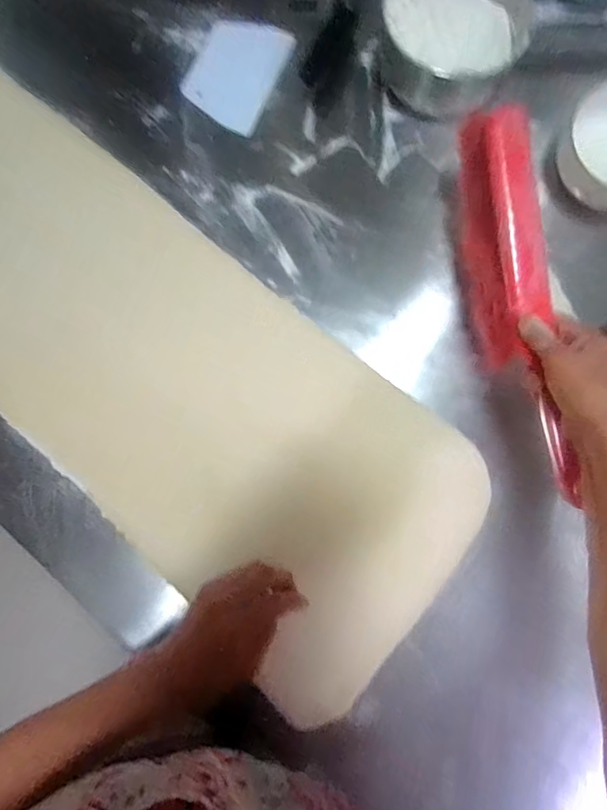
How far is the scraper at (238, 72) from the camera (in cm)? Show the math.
Edge pixels: (272, 25), (221, 126)
Actual size across the view ≈ 14.3 cm
Size in the image = √((272 − 221)² + (126 − 25)²) = 113 px
Focal length ≈ 460 px
Distance = focal length × actual size / size in the image = 460 × 14.3 / 113 = 58.2 cm
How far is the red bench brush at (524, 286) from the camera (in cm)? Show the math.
Edge pixels: (514, 106), (572, 506)
Actual size across the view ≈ 40.7 cm
Size in the image = √((572 − 514)² + (506 − 106)²) = 404 px
Distance = focal length × actual size / size in the image = 460 × 40.7 / 404 = 46.3 cm
